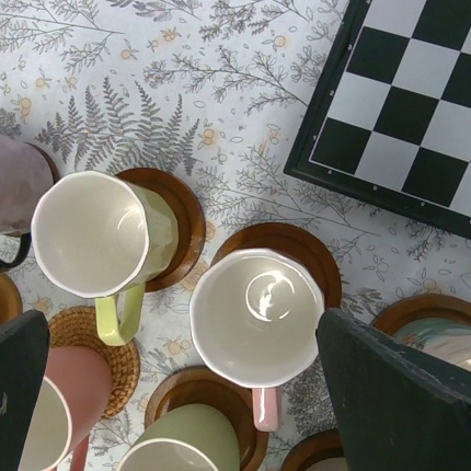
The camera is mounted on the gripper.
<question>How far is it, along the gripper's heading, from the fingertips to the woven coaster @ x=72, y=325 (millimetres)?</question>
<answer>155 mm</answer>
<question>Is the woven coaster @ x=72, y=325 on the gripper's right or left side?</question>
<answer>left</answer>
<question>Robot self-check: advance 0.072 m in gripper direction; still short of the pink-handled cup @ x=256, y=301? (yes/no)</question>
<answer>yes</answer>
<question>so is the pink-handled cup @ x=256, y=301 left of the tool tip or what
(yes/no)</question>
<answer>no</answer>
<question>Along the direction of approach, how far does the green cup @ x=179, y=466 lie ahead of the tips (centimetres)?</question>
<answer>2.7 cm</answer>
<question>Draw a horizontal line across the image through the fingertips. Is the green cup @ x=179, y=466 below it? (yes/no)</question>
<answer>yes</answer>
